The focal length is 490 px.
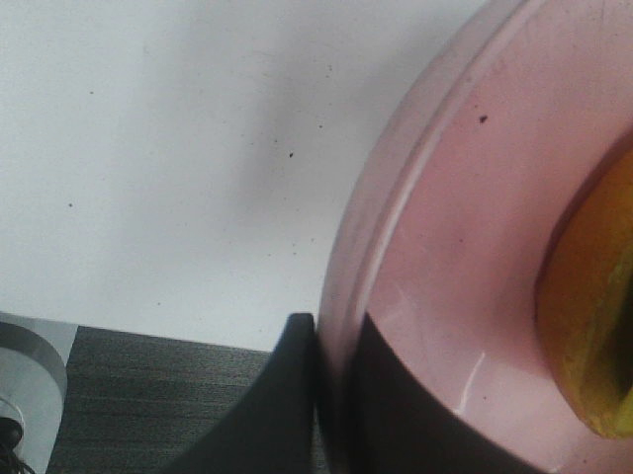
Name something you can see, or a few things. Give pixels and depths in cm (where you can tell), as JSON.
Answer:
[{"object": "pink plate", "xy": [445, 248], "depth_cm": 13.1}, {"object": "burger", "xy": [593, 316]}]

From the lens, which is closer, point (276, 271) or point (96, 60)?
point (96, 60)

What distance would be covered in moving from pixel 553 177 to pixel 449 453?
99 mm

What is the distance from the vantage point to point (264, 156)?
21.3 centimetres

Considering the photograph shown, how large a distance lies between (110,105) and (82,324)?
9.1 cm

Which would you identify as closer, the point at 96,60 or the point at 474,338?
the point at 474,338

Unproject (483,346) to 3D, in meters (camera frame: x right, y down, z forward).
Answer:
(0.049, 0.038, 0.147)

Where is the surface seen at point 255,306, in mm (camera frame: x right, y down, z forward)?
(-29, 41, 232)

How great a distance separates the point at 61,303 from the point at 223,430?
0.519ft

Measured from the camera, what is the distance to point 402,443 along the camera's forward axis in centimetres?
6.6

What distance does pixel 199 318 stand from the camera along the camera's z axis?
22.4 cm

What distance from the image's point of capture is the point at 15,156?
0.181m

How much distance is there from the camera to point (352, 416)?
0.087 metres

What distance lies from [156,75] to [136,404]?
961mm

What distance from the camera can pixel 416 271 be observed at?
0.419 ft

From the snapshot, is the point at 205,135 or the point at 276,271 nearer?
the point at 205,135

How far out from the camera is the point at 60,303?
7.91 inches

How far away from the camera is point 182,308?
0.219 metres
